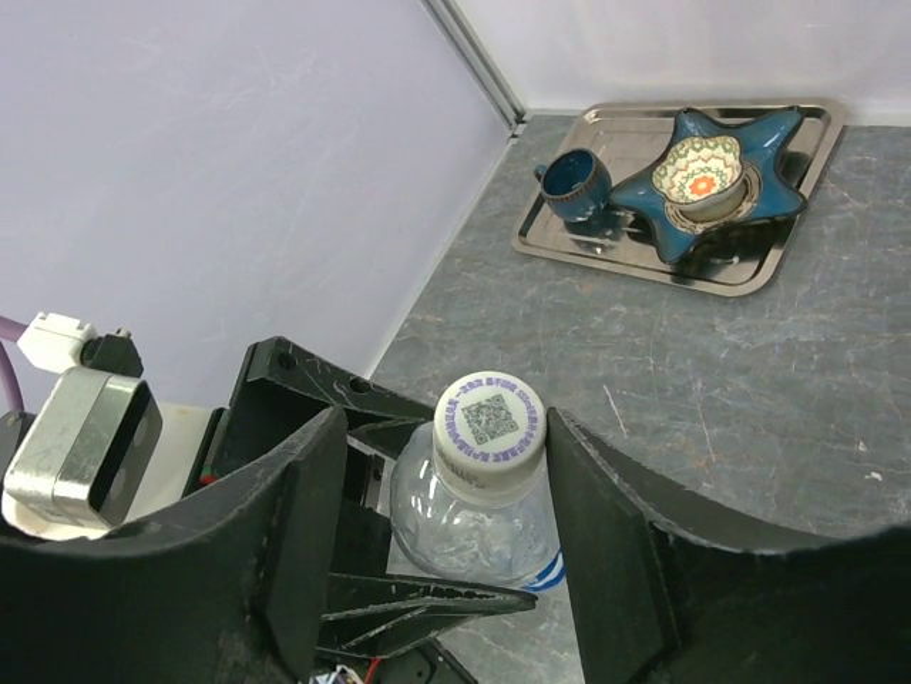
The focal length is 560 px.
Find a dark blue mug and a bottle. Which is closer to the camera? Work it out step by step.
Dark blue mug: at (577, 184), depth ≈ 73.5 cm
Bottle: at (470, 492), depth ≈ 15.3 cm
Comparison: 15.3 < 73.5
Answer: bottle
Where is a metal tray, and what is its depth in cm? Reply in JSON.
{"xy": [735, 262], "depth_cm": 59.8}
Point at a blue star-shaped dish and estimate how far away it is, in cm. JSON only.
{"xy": [763, 138], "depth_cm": 60.0}
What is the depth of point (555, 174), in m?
0.737
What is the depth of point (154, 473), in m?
0.201
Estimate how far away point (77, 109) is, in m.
0.574
